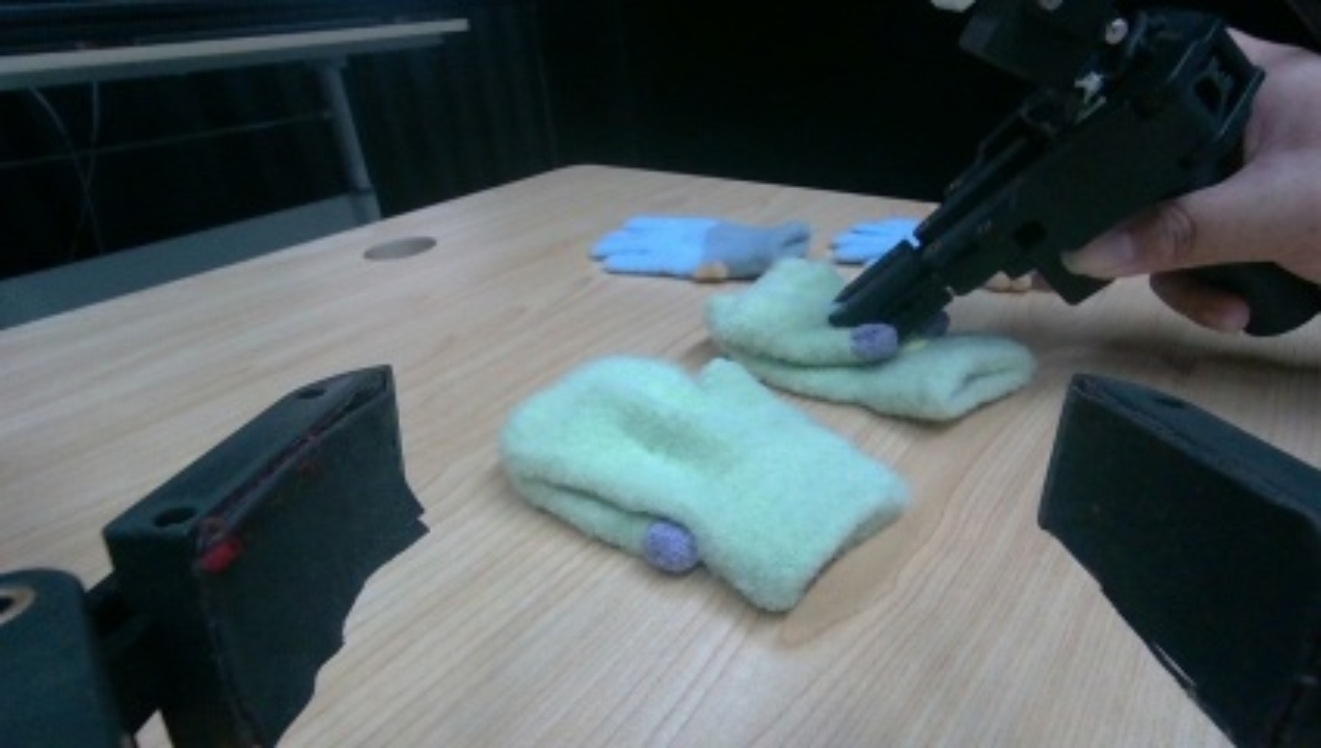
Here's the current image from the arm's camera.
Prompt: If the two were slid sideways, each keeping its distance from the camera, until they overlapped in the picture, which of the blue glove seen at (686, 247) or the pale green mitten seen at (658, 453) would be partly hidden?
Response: the blue glove

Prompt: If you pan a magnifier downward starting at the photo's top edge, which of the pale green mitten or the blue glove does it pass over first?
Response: the blue glove

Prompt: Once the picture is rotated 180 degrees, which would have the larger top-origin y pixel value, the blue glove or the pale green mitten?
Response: the blue glove

